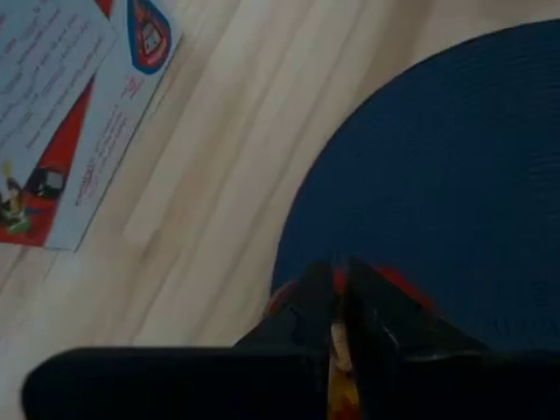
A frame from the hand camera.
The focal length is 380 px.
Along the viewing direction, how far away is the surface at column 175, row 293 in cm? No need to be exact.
27 cm
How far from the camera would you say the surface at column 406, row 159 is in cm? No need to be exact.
25 cm
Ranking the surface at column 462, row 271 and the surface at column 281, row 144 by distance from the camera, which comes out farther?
the surface at column 281, row 144
